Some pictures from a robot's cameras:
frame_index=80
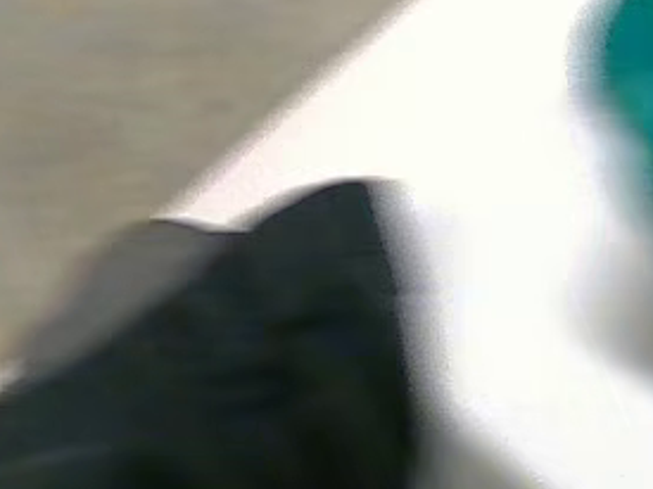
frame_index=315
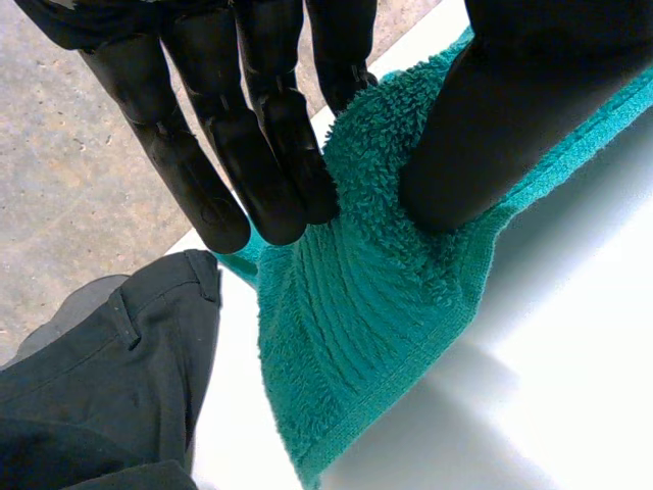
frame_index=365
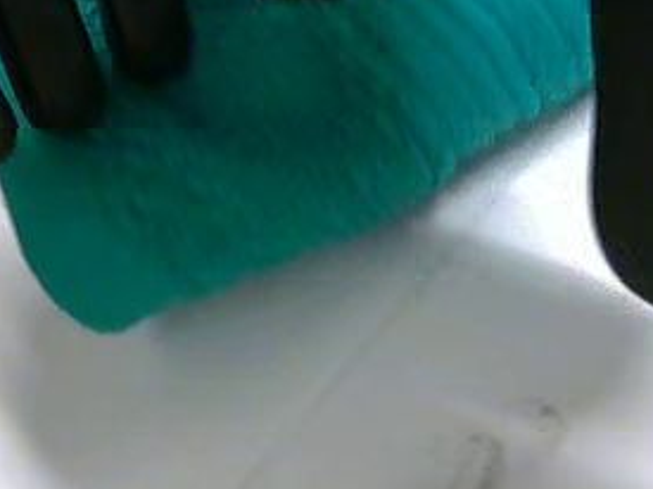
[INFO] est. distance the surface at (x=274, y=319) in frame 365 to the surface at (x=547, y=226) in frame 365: 49 millimeters
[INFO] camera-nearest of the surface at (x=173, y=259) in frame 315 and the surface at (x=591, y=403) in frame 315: The surface at (x=591, y=403) in frame 315
